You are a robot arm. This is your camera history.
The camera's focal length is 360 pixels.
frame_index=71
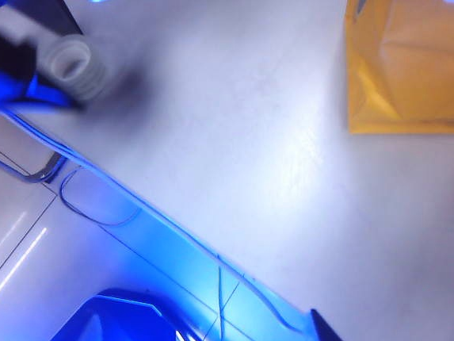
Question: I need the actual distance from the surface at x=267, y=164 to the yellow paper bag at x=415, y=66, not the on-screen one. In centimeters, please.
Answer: roughly 10.8 centimeters

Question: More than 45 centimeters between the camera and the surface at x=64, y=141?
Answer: no

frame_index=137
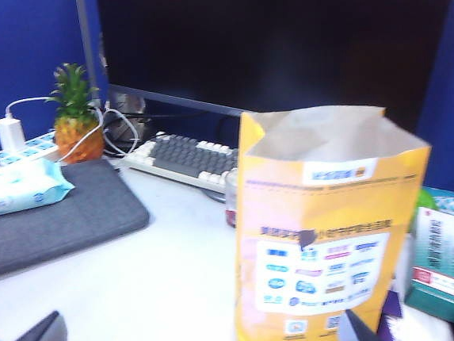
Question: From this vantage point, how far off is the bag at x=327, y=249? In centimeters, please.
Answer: roughly 30.9 centimeters

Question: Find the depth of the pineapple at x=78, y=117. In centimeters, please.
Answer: roughly 79.7 centimeters

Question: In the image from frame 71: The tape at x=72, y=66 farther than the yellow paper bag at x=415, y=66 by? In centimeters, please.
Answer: roughly 13.1 centimeters

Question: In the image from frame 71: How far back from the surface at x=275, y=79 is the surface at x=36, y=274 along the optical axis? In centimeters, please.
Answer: roughly 76.1 centimeters

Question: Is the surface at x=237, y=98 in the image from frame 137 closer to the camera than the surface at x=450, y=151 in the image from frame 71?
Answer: no

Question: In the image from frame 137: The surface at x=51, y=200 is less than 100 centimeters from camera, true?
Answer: yes

